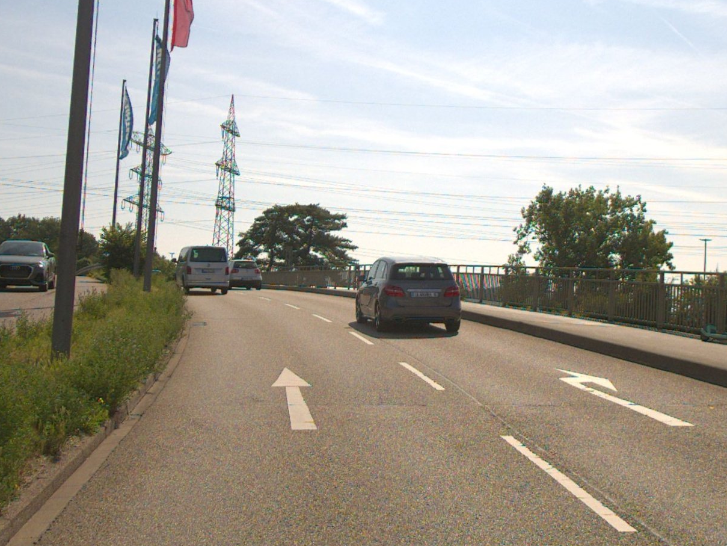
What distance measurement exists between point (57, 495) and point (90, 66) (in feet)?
19.5

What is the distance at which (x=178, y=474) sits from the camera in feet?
22.8

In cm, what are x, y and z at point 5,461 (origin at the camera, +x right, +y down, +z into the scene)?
(-226, 113, 610)

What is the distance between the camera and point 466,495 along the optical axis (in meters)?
6.37

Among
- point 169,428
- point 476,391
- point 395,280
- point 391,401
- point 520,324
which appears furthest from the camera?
point 520,324

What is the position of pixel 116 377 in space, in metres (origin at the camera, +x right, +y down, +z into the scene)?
(-2.25, 0.90, 8.81)

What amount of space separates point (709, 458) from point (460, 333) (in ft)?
40.7

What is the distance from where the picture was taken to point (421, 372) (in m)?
13.2

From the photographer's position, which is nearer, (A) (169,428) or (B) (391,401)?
(A) (169,428)

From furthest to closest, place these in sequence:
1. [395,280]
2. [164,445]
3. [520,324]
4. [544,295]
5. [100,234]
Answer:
[100,234], [544,295], [520,324], [395,280], [164,445]

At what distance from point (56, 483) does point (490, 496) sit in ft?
9.31

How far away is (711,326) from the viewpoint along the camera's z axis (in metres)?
17.8

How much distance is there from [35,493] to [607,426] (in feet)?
17.5

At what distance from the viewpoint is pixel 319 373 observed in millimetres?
12987

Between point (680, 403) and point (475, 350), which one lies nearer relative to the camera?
point (680, 403)

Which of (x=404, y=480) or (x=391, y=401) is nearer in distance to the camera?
(x=404, y=480)

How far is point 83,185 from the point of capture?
10814 millimetres

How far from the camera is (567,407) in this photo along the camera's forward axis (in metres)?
10.3

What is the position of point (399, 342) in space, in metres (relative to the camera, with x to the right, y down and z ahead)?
(0.66, 1.22, 17.81)

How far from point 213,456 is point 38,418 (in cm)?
177

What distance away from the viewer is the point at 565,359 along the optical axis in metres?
15.3

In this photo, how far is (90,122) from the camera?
1090cm

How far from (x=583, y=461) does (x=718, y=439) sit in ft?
5.65
